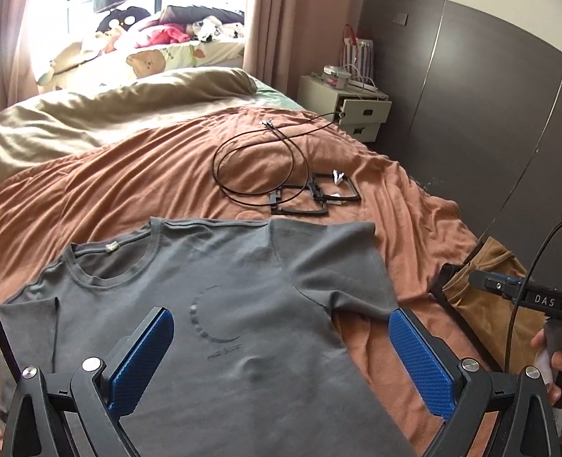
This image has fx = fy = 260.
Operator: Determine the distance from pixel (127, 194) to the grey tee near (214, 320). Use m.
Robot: About 0.318 metres
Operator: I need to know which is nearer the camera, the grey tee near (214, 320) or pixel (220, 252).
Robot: The grey tee near (214, 320)
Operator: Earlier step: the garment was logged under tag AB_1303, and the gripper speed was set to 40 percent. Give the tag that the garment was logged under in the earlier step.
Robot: AB_1303
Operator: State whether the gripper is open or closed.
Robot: The gripper is open, with its two blue-padded jaws wide apart.
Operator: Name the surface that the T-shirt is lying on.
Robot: A bed with orange-brown bedding
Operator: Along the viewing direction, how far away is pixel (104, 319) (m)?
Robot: About 0.293 metres
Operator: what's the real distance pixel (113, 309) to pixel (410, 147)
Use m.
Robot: About 1.603 metres
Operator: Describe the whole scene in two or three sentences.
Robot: A grey short-sleeved T-shirt is spread out on a bed with rumpled orange-brown bedding, with a looped black cable and a small black frame-like object lying above it. Behind the bed are a small drawer cabinet with items on top, a dark panelled surface, and a pile of soft items by a bright window. Gripper jaws with blue pads show at the lower left and right, and part of a hand holding a dark device is at the right edge.
